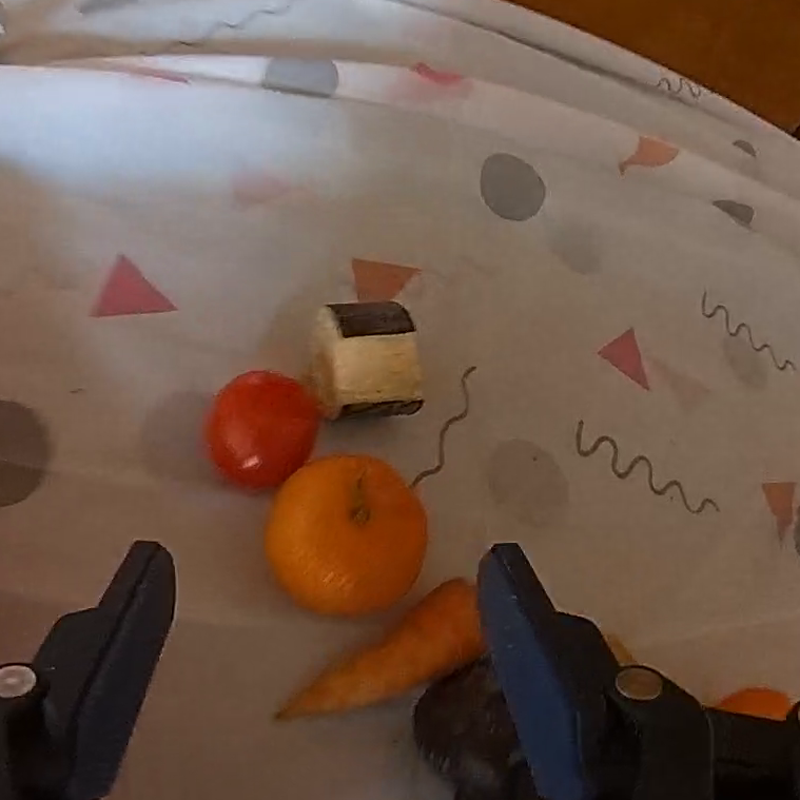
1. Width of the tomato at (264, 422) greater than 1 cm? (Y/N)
Y
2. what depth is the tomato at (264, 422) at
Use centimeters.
16.3
